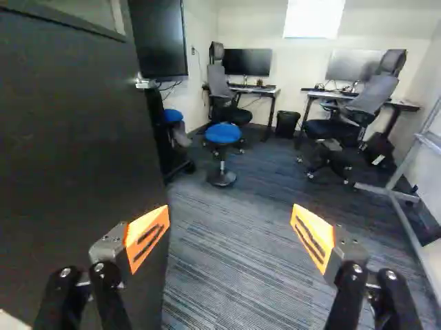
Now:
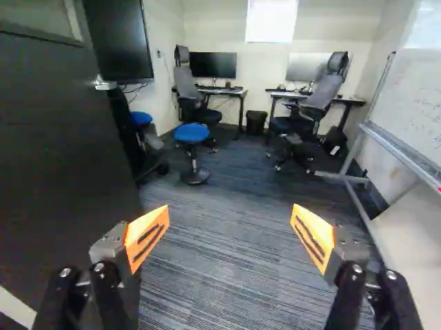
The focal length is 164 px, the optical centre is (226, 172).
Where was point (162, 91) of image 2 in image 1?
[194, 89]
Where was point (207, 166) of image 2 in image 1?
[235, 168]
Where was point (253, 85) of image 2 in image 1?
[287, 84]
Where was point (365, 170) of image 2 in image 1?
[415, 186]
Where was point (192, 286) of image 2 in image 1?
[216, 298]
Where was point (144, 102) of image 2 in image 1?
[176, 100]
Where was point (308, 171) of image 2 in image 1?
[346, 182]
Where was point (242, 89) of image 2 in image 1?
[274, 87]
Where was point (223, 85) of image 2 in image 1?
[255, 83]
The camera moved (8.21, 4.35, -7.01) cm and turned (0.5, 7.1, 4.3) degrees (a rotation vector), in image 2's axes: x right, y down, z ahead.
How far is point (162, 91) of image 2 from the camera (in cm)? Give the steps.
In image 1: (194, 89)
Lens distortion: small
Corrected for the turn = (194, 89) rotated by (-0.5, -7.1, -4.3) degrees = (166, 91)
Shift in x = 166 − 162 = 4 px, too small to triangulate
Depth ≈ 255.0 cm
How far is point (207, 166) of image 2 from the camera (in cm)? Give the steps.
In image 1: (235, 168)
Lens distortion: small
Corrected for the turn = (235, 168) rotated by (-0.5, -7.1, -4.3) degrees = (214, 170)
Shift in x = 214 − 207 = 7 px, too small to triangulate
Depth ≈ 206.0 cm
